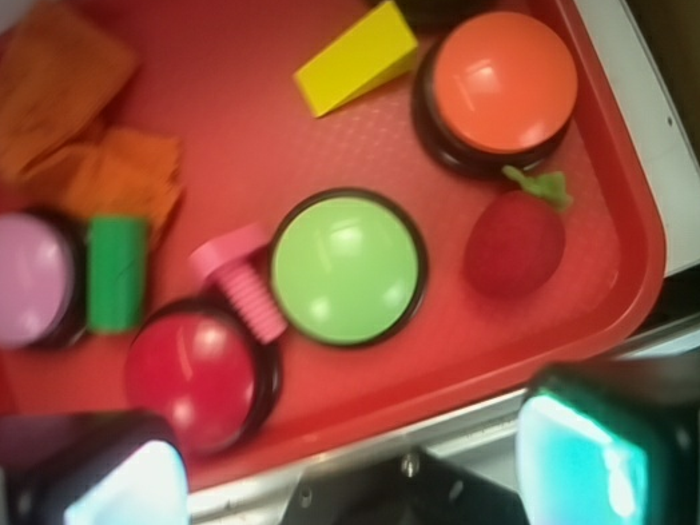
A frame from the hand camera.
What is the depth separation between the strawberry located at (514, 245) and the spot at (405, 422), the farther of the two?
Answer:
3.3 centimetres
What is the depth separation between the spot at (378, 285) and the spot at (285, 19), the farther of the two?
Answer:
3.9 centimetres
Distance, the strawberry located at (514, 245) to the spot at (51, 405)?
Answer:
29.2 centimetres
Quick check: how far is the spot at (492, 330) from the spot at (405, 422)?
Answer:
7.0 centimetres
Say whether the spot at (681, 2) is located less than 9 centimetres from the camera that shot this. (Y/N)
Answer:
N
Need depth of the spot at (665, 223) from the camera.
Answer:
24.1 centimetres
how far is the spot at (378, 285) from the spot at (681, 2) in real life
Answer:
22.1 centimetres
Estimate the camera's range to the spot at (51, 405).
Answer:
26.8 centimetres
